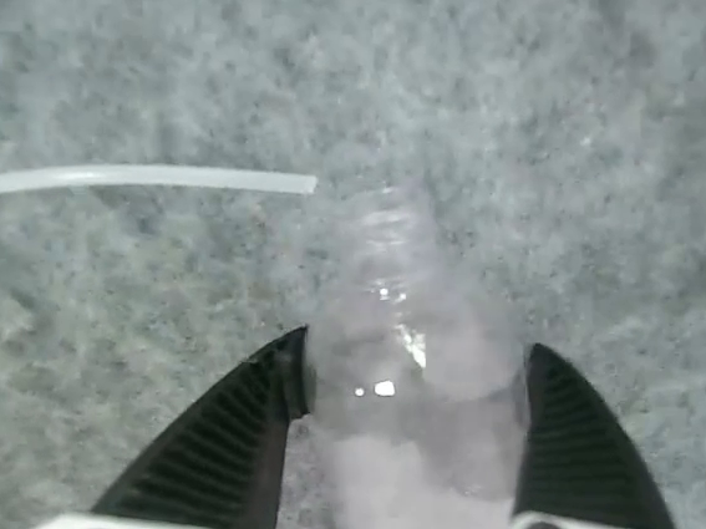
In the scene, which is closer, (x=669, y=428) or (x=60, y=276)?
(x=60, y=276)

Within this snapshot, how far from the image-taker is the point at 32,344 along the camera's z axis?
131 millimetres

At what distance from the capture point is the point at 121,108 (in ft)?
0.365

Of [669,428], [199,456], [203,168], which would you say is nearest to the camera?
[199,456]

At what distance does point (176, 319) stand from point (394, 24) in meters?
0.079

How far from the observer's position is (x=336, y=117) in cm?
11.3

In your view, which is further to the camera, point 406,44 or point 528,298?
point 528,298

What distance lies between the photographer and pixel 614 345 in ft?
0.451

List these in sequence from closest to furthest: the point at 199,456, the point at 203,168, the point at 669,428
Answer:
the point at 199,456
the point at 203,168
the point at 669,428

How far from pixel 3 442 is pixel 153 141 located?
3.42 inches

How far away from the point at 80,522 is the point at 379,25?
0.312 ft

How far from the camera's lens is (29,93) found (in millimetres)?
110

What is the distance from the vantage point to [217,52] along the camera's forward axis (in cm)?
10.8

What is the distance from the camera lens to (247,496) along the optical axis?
87 millimetres

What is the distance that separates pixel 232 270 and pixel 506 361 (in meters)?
0.064

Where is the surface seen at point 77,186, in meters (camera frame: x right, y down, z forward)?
(-0.055, -0.016, 0.116)

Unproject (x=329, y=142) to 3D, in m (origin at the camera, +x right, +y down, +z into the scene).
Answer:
(-0.005, -0.025, 0.115)

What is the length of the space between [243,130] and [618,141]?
79 mm

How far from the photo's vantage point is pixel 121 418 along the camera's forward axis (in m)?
0.140

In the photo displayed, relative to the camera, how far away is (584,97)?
0.115m

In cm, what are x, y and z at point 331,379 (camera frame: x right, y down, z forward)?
(-0.5, 2.6, 12.8)

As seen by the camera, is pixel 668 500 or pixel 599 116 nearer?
pixel 599 116
